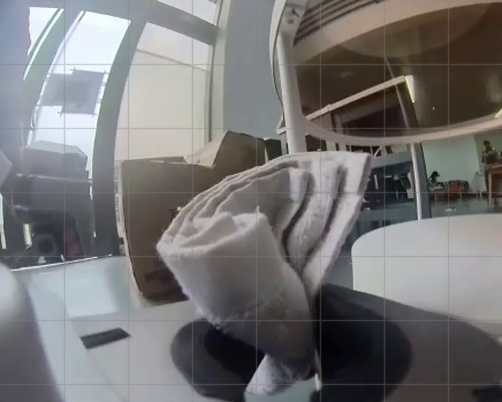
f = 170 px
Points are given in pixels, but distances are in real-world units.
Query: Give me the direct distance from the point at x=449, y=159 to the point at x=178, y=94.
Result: 796.0 centimeters
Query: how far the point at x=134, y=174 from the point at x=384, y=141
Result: 83.8 centimeters
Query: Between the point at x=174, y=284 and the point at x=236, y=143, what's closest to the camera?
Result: The point at x=174, y=284
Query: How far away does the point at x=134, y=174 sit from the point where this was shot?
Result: 59.1 centimeters
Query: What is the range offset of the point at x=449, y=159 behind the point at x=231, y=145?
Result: 262.3 centimeters
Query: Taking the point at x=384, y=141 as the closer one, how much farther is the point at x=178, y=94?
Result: 135.9 centimeters
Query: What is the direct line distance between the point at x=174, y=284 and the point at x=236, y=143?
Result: 71.5 centimeters
